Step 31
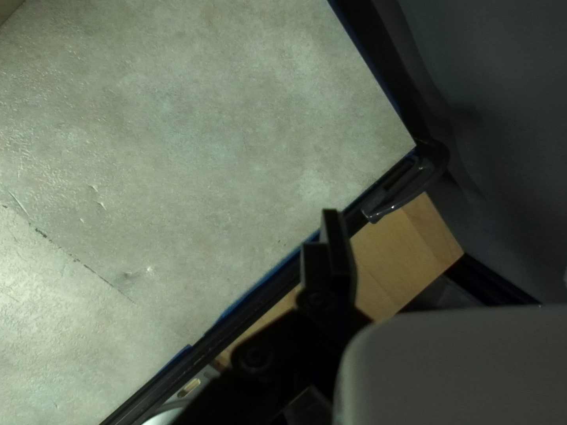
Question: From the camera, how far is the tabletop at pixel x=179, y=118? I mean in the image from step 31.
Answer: about 34.8 cm

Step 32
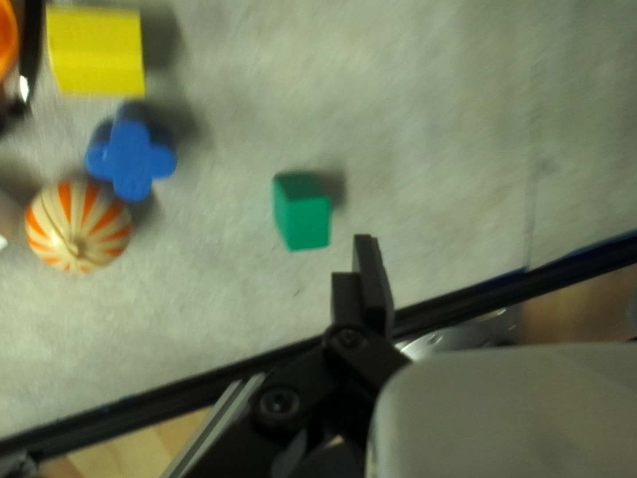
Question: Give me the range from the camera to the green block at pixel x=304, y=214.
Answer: about 28.6 cm

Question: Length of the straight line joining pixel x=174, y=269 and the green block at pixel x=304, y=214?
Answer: about 10.6 cm

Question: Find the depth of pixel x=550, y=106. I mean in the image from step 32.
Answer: about 34.9 cm

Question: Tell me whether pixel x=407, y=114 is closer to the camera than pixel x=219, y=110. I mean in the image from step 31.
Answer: no

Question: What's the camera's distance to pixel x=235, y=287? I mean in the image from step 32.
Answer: about 34.8 cm

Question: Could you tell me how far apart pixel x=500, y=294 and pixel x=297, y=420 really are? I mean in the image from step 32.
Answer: about 36.1 cm

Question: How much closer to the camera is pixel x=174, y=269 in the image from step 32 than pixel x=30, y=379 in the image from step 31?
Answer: 6.5 cm

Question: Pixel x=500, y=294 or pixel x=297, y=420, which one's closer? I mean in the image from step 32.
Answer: pixel x=297, y=420

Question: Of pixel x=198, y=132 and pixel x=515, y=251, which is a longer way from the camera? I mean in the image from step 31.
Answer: pixel x=515, y=251

